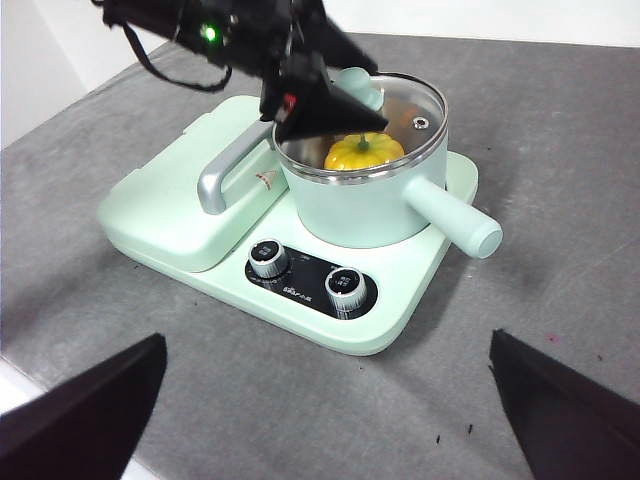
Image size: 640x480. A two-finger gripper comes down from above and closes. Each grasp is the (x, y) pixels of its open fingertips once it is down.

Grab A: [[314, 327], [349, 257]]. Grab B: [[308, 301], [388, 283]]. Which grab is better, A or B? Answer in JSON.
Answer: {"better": "B", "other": "blocked"}

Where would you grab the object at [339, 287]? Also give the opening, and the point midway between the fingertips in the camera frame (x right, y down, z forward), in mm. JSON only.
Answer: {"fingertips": [[316, 300], [379, 284]], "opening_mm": 55, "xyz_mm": [17, 46, 383]}

